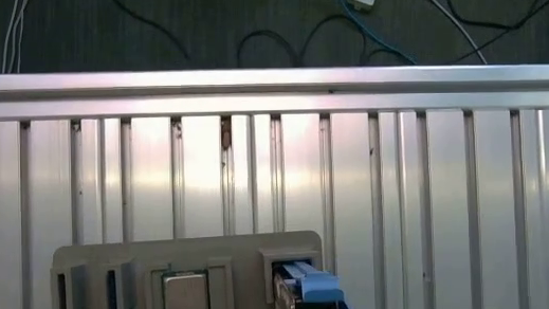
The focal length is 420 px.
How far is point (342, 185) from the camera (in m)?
0.339
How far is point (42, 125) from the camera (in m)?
0.330
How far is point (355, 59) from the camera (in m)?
1.199
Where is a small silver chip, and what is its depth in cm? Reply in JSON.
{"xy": [183, 296], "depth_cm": 31.3}
